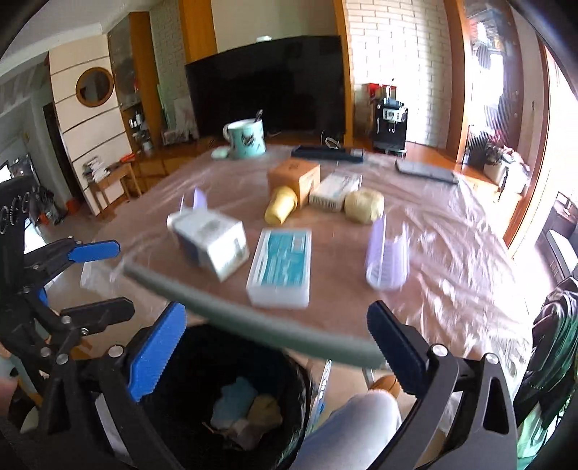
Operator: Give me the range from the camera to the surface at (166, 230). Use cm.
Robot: approx. 30.6 cm
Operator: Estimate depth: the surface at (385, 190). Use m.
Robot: approx. 0.328 m
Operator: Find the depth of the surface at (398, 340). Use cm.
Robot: approx. 7.5 cm
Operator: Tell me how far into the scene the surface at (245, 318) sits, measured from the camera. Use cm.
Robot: approx. 17.1 cm
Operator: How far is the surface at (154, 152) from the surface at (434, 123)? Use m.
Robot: approx. 2.699 m
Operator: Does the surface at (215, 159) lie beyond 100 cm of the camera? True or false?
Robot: false
